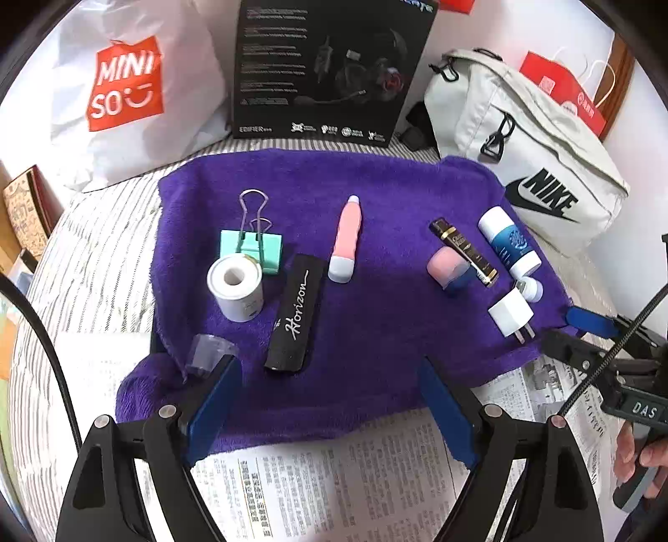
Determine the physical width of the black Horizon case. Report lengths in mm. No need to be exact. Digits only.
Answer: 22
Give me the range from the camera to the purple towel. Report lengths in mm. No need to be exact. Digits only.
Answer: 155
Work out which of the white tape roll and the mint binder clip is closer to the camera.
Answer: white tape roll
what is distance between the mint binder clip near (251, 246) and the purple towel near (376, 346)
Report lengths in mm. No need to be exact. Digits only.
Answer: 101
